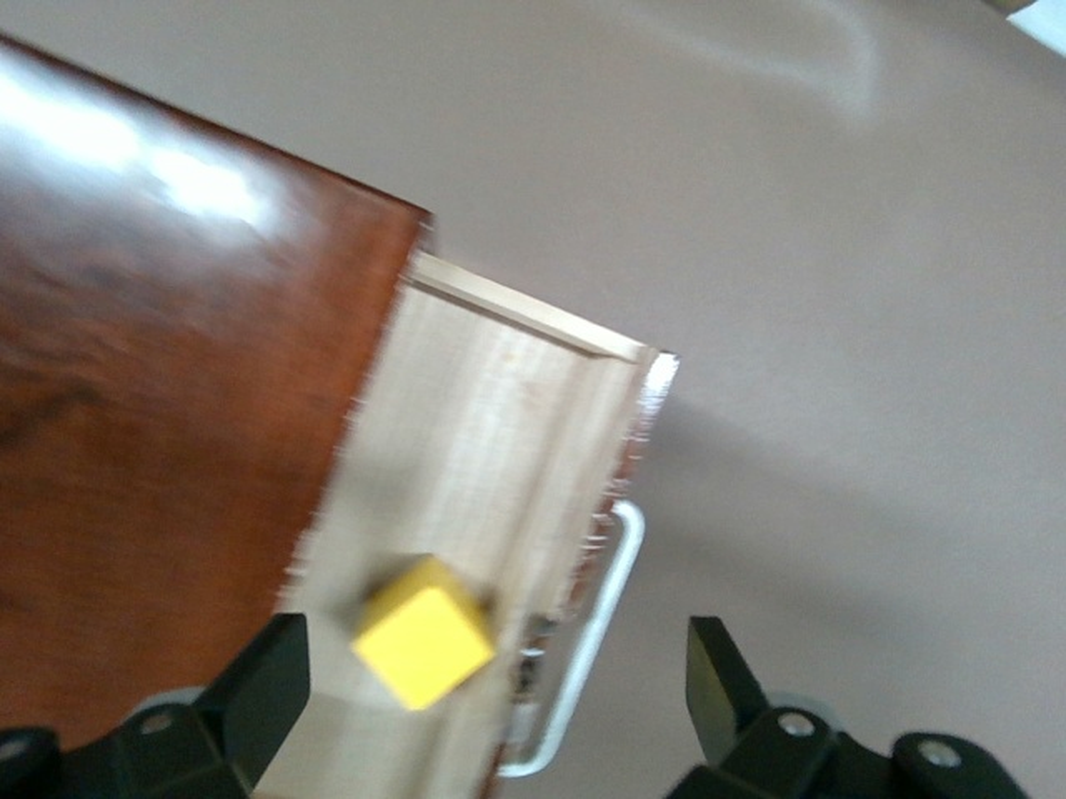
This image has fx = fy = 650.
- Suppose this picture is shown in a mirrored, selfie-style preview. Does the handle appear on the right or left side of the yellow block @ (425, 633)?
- left
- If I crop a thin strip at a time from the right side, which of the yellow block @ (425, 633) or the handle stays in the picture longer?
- the yellow block
